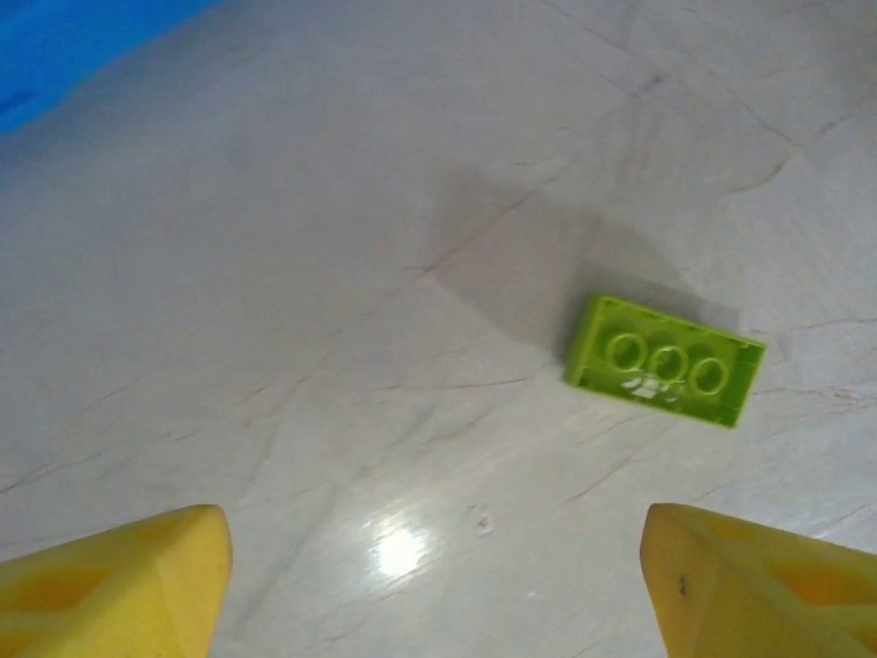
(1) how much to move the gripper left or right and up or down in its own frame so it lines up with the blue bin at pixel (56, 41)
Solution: 78 mm to the left and 78 mm up
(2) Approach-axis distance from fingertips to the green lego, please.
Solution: approx. 88 mm
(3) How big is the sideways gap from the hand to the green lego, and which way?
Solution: 67 mm to the right
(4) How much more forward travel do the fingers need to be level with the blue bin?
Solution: approx. 57 mm
